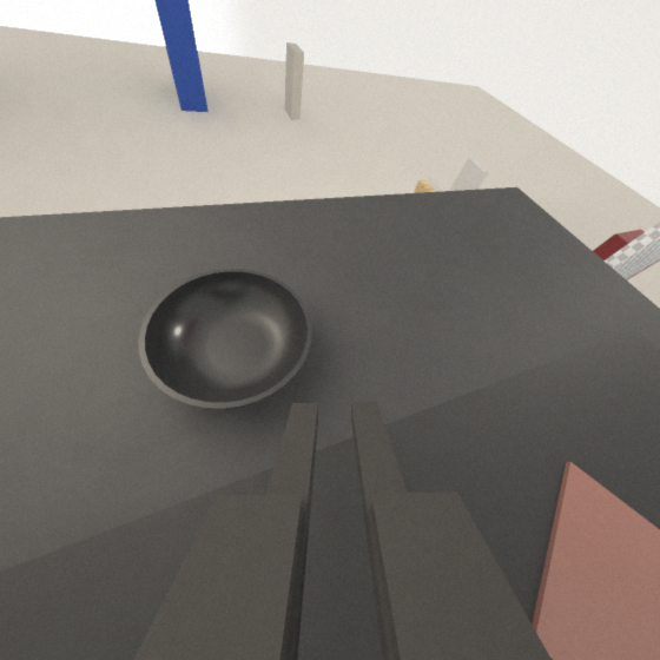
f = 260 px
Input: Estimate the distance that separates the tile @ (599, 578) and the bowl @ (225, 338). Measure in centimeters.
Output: 26.7 cm
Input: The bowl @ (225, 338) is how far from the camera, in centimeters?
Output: 18.3 cm
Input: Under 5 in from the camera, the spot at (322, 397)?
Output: No
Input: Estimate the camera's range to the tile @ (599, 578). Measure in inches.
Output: 5.8 in
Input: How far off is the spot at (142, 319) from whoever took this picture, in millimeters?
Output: 183 mm
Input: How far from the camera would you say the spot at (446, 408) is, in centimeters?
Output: 18.9 cm
